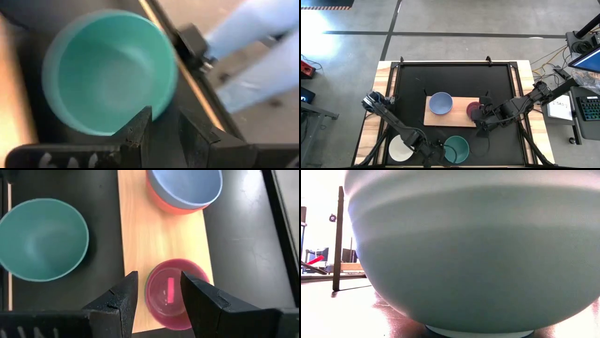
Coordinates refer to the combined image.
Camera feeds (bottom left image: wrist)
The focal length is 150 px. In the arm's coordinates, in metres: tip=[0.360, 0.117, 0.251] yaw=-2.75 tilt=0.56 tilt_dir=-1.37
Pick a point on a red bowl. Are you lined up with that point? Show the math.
Red bowl: at (163, 206)
Where the gripper would land: (139, 281)
Offset right in the picture ≈ 0.038 m
Offset up in the picture ≈ 0.140 m
Picture right, in the arm's axes = (cos(yaw), sin(yaw)) = (cos(-2.75), sin(-2.75)) = (-0.924, -0.382)
Picture up, in the arm's axes = (-sin(yaw), cos(yaw)) = (0.382, -0.924)
Move = offset right × picture right + offset up × picture up = 0.038 × (-0.924, -0.382) + 0.140 × (0.382, -0.924) = (0.018, -0.144) m
New position = tip + move = (0.360, 0.117) + (0.018, -0.144) = (0.378, -0.027) m
Distance to move = √(0.018² + (-0.144)²) = 0.145 m
Lined up (within 0.02 m)? 0.145 ≥ 0.02, so no
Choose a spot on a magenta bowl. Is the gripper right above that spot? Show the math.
Magenta bowl: at (174, 292)
Where the gripper would land: (139, 281)
Offset right in the picture ≈ 0.064 m
Offset up in the picture ≈ -0.022 m
Picture right, in the arm's axes = (cos(yaw), sin(yaw)) = (cos(-2.75), sin(-2.75)) = (-0.924, -0.382)
Picture up, in the arm's axes = (-sin(yaw), cos(yaw)) = (0.382, -0.924)
Move = offset right × picture right + offset up × picture up = 0.064 × (-0.924, -0.382) + (-0.022) × (0.382, -0.924) = (-0.068, -0.004) m
New position = tip + move = (0.360, 0.117) + (-0.068, -0.004) = (0.292, 0.113) m
Distance to move = √((-0.068)² + (-0.004)²) = 0.068 m
Lined up (within 0.02 m)? 0.068 ≥ 0.02, so no
